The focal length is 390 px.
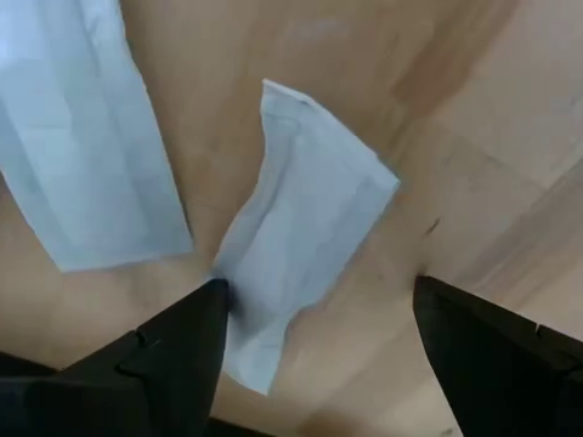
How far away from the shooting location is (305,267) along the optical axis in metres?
0.10

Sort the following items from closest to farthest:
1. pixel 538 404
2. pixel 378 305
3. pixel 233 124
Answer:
1. pixel 538 404
2. pixel 233 124
3. pixel 378 305

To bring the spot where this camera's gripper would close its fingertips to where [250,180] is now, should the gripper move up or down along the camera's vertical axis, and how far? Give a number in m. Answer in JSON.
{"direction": "up", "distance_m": 0.029}

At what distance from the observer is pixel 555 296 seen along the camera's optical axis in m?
0.11

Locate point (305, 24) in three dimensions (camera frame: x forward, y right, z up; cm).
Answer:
(7.2, 0.2, 3.6)

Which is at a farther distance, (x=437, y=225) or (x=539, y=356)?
(x=437, y=225)

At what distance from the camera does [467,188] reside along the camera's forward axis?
0.303ft

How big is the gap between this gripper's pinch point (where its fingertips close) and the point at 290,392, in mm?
46

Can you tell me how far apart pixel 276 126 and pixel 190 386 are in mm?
55

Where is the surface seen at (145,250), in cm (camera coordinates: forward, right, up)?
(9.6, -3.6, -0.8)

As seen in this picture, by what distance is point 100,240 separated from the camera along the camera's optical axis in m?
0.09

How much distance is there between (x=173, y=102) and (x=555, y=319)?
4.79 inches

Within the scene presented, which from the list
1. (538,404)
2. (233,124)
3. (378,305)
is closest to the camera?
(538,404)

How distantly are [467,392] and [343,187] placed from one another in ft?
0.16

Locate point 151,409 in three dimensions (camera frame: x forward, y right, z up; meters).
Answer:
(0.060, -0.022, -0.030)

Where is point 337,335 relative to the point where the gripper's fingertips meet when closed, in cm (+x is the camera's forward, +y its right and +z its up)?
(0.9, 0.6, -1.5)

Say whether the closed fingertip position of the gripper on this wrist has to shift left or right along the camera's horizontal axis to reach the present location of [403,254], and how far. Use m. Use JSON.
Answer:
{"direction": "right", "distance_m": 0.022}

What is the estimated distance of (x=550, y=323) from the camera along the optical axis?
118 millimetres

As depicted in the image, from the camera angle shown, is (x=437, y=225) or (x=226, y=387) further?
(x=226, y=387)

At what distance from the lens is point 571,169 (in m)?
0.09

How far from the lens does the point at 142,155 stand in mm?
82

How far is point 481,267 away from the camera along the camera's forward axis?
0.11 m

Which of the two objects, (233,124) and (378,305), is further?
(378,305)

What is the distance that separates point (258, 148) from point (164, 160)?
2.0 centimetres

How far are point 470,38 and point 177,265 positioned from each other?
83mm

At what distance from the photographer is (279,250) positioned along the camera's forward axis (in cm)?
9.6

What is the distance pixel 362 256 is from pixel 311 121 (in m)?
0.04
